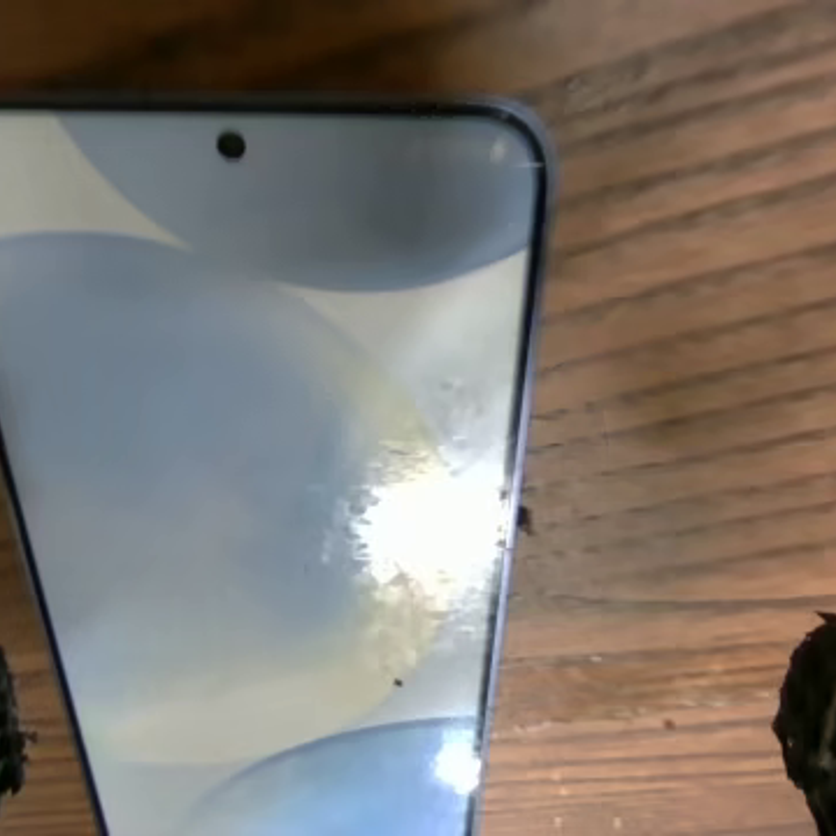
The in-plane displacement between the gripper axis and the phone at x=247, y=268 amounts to 1.5 cm to the left and 4.8 cm up.
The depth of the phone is 9.2 cm.
